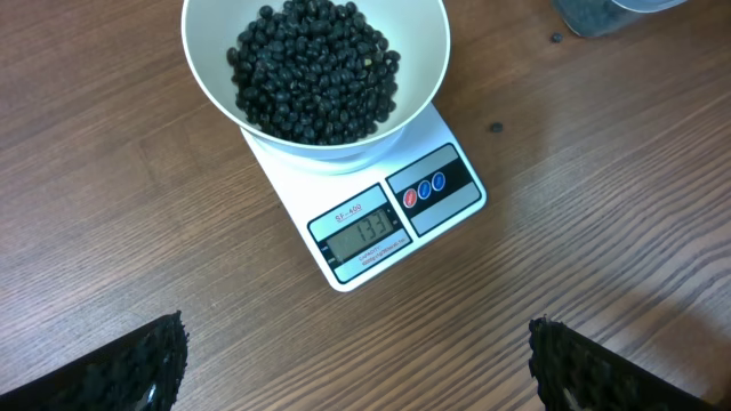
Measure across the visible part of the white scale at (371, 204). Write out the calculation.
Real span ≈ 15.0 cm
Opposite edges: (289, 214), (444, 124)
Span in the image = √((444 − 289)² + (214 − 124)²) = 179 px
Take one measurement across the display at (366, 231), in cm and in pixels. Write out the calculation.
Real span ≈ 5.2 cm
Opposite edges: (332, 252), (388, 218)
Span in the image = √((388 − 332)² + (252 − 218)²) = 66 px
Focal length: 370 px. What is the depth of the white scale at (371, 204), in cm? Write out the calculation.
Distance = focal length × real span / span in the image = 370 × 15.0 / 179 = 31.0 cm
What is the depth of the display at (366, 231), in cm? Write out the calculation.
Distance = focal length × real span / span in the image = 370 × 5.2 / 66 = 29.2 cm
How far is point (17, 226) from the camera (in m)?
0.279
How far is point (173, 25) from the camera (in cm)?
32.9
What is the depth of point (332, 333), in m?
0.293
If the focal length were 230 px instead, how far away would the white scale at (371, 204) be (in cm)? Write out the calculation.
Distance = focal length × real span / span in the image = 230 × 15.0 / 179 = 19.3 cm
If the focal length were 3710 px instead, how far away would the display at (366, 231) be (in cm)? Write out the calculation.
Distance = focal length × real span / span in the image = 3710 × 5.2 / 66 = 292.3 cm
